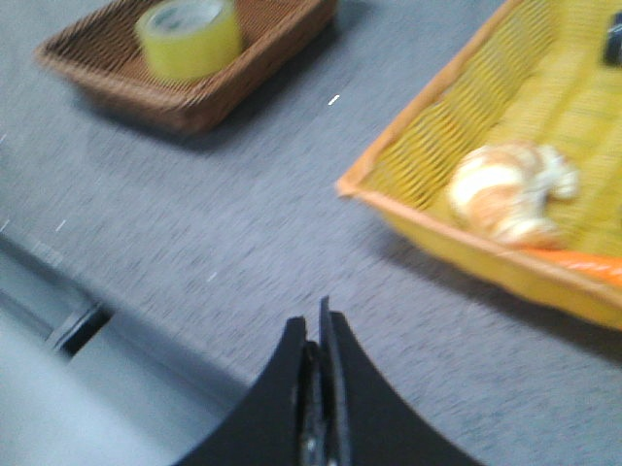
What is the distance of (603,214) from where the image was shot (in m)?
0.355

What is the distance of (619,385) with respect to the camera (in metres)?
0.280

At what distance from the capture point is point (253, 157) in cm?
46.4

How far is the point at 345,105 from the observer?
0.506m

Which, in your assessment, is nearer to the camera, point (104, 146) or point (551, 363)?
point (551, 363)

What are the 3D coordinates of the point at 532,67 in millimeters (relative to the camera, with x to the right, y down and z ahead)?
(227, -156, 488)

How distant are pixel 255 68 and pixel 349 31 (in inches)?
7.47

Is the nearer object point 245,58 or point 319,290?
point 319,290

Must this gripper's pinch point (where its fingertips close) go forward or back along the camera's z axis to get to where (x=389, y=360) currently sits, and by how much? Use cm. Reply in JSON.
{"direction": "forward", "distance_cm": 19.1}

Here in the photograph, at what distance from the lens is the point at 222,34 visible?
1.727 ft

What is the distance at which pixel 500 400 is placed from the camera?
0.283m

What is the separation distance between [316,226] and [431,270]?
0.099 m

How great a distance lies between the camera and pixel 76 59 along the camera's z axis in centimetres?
55.3

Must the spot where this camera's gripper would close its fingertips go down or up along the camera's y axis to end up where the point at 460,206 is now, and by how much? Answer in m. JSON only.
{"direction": "up", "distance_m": 0.043}

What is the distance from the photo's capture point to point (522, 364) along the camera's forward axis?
0.296 metres

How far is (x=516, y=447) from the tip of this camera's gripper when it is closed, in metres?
0.207

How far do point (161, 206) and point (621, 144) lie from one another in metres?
0.401

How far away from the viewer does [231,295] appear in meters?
0.357

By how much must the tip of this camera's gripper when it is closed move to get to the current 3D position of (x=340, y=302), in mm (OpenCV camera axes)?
(20, 26, 225)

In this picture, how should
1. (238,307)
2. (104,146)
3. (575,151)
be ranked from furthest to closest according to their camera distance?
(104,146) → (575,151) → (238,307)

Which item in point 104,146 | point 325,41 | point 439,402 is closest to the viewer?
point 439,402

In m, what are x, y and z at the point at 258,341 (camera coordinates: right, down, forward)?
(-0.034, 0.082, 0.328)

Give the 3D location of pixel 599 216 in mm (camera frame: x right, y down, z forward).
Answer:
(213, -3, 353)

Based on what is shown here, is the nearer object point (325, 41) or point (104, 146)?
point (104, 146)

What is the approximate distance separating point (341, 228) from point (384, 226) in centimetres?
3.4

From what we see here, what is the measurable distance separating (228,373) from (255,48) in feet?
1.012

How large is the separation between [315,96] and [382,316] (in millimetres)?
282
